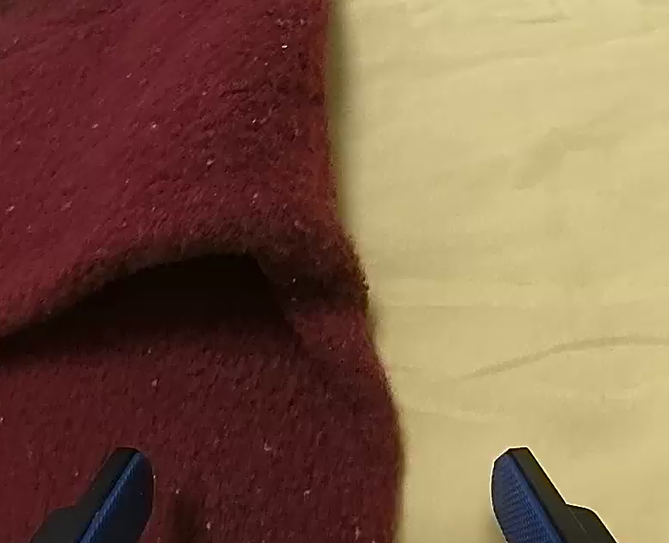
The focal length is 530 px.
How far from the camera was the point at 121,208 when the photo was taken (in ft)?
0.474

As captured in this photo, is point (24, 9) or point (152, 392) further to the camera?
point (24, 9)

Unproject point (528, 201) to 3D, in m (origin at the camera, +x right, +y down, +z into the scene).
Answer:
(0.064, -0.024, 0.168)

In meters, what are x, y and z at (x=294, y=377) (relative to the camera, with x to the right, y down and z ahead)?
(-0.011, 0.029, 0.146)

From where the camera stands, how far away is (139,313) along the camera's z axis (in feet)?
0.513

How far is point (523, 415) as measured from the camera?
0.145m

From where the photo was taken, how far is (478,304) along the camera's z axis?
158mm

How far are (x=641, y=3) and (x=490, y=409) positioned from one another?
0.205 m

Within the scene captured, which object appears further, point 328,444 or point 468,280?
point 468,280

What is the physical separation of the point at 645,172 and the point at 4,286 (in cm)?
23.1

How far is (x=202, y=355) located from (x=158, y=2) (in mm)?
149

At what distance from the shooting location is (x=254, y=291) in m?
0.155

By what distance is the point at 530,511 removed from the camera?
0.299ft

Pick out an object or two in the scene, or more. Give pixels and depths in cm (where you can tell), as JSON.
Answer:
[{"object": "yellow cloth", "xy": [640, 153], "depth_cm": 17.1}, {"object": "sweater", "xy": [131, 171]}]

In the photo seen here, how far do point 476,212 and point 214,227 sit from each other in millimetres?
84

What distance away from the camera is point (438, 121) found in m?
0.182

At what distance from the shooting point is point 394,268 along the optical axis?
16.5cm

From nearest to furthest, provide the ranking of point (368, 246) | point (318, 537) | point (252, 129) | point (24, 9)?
point (318, 537)
point (252, 129)
point (368, 246)
point (24, 9)
